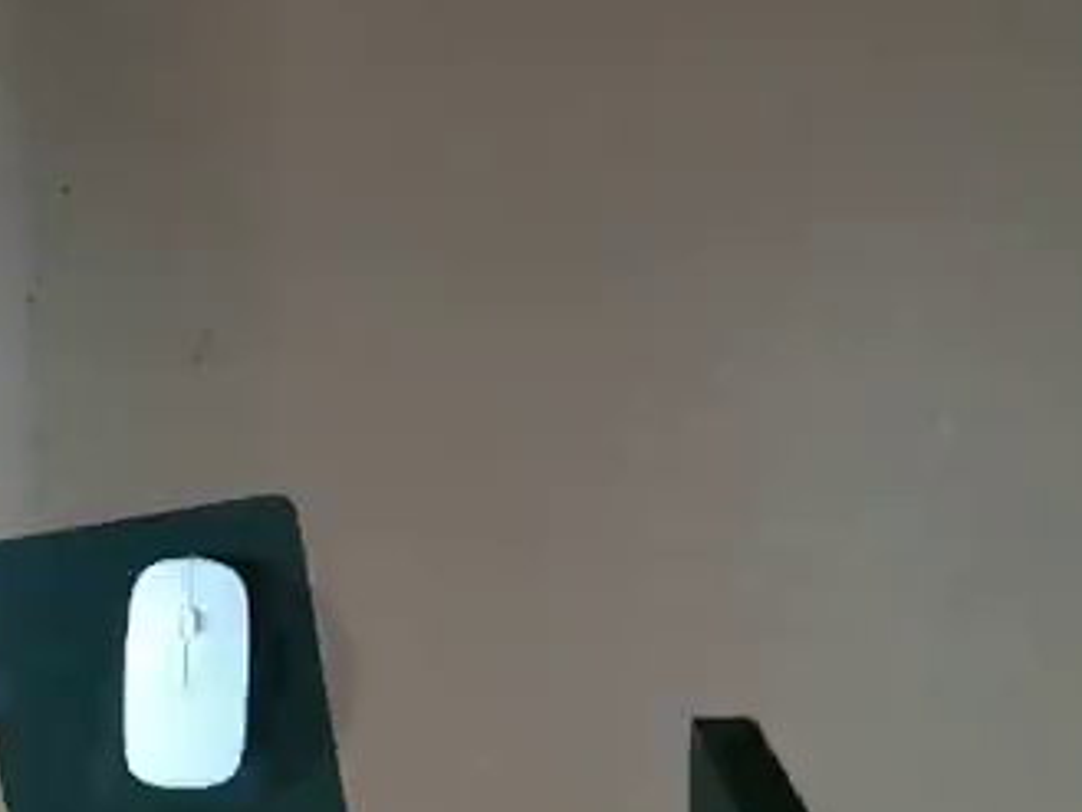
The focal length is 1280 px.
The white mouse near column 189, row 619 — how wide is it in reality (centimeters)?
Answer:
About 5.8 cm
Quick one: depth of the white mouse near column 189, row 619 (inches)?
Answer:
About 23.3 in
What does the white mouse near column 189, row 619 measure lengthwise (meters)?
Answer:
About 0.110 m
